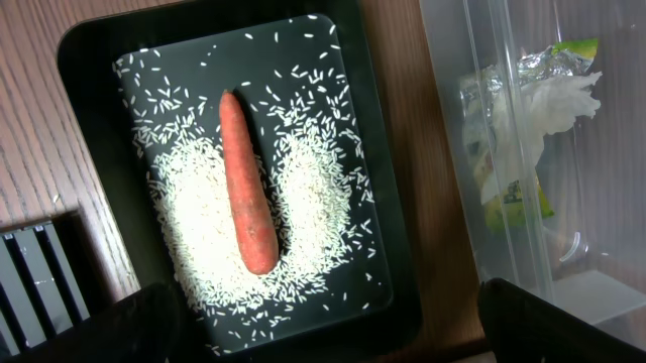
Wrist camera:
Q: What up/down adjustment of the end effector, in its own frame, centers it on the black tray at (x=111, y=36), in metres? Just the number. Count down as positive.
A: -0.064
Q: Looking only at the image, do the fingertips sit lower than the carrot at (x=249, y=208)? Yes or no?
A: yes
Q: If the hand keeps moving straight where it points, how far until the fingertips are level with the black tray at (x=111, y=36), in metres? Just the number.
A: 0.161
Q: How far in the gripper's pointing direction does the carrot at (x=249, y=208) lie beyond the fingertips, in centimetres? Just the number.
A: 13.5
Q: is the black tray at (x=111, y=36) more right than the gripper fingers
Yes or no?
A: no
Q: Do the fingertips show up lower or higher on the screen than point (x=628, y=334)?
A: higher
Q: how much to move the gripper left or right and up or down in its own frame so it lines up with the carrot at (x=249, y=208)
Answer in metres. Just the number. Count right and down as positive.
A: [-0.054, 0.050]
